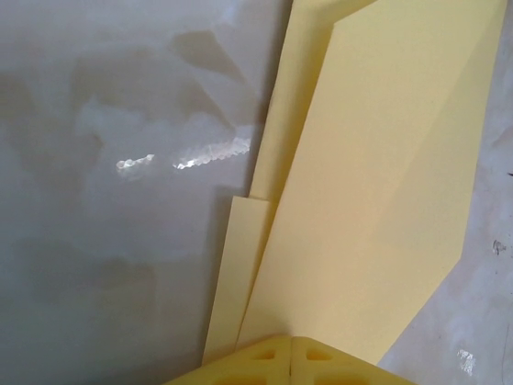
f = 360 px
the paper at (367,184) distance (gripper tips): 5 centimetres
